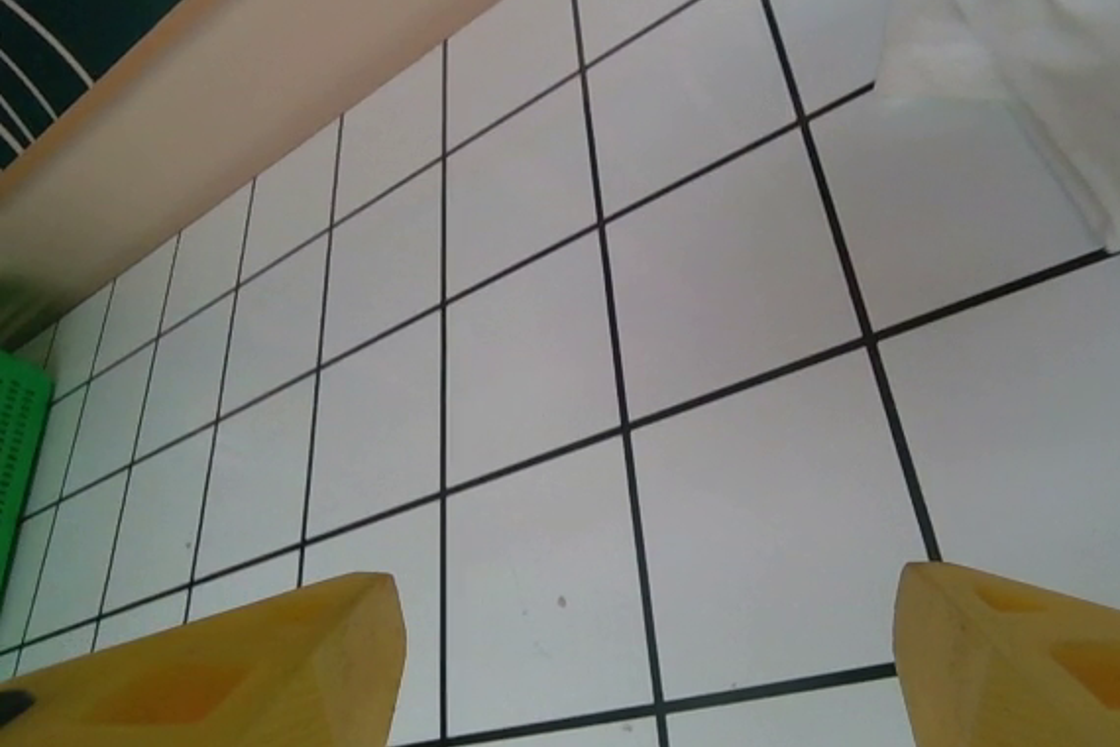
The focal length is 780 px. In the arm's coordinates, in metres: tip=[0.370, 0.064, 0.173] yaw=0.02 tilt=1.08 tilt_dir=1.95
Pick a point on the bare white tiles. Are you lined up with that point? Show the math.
Bare white tiles: at (728, 295)
Where the gripper would land if it went straight down: (968, 686)
Gap right in the image ≈ -0.058 m
Gap up in the image ≈ 0.140 m
Image right, in the arm's axes = (cos(yaw), sin(yaw)) = (cos(0.02), sin(0.02)) = (1.000, 0.020)
Image up, in the arm's axes = (-sin(yaw), cos(yaw)) = (-0.020, 1.000)
Move = gap right × image right + gap up × image up = -0.058 × (1.000, 0.020) + 0.140 × (-0.020, 1.000) = (-0.061, 0.139) m
New position = tip + move = (0.370, 0.064) + (-0.061, 0.139) = (0.309, 0.203) m
Distance to move = √((-0.061)² + 0.139²) = 0.152 m
Lined up (within 0.02 m)? 0.152 ≥ 0.02, so no
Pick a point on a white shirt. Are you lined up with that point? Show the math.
White shirt: at (1062, 0)
Where the gripper would land if it went straight down: (968, 686)
Gap right in the image ≈ 0.077 m
Gap up in the image ≈ 0.185 m
Image right, in the arm's axes = (cos(yaw), sin(yaw)) = (cos(0.02), sin(0.02)) = (1.000, 0.020)
Image up, in the arm's axes = (-sin(yaw), cos(yaw)) = (-0.020, 1.000)
Move = gap right × image right + gap up × image up = 0.077 × (1.000, 0.020) + 0.185 × (-0.020, 1.000) = (0.073, 0.187) m
New position = tip + move = (0.370, 0.064) + (0.073, 0.187) = (0.443, 0.251) m
Distance to move = √(0.073² + 0.187²) = 0.201 m
Lined up (within 0.02 m)? 0.201 ≥ 0.02, so no
